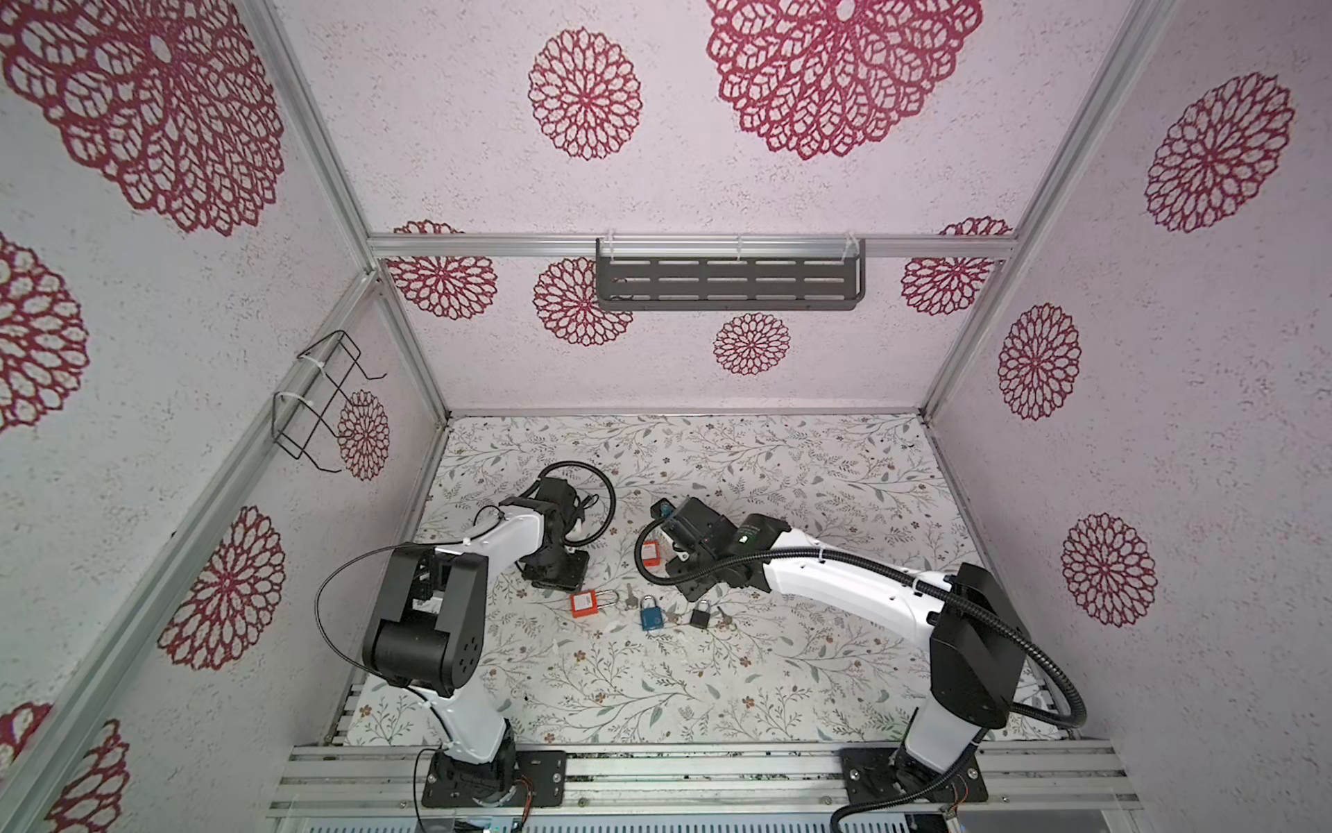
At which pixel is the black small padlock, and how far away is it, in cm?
(701, 620), 91.5 cm
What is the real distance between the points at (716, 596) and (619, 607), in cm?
17.8
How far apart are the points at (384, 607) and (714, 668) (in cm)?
55.1
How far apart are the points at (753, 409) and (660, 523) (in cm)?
68.5
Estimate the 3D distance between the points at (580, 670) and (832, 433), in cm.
75.8
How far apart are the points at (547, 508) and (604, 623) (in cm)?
31.2
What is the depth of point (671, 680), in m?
0.852
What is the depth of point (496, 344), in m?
1.125
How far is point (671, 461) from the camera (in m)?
1.147
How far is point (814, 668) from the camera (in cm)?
86.5
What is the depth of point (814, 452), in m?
1.164
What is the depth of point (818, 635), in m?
0.902
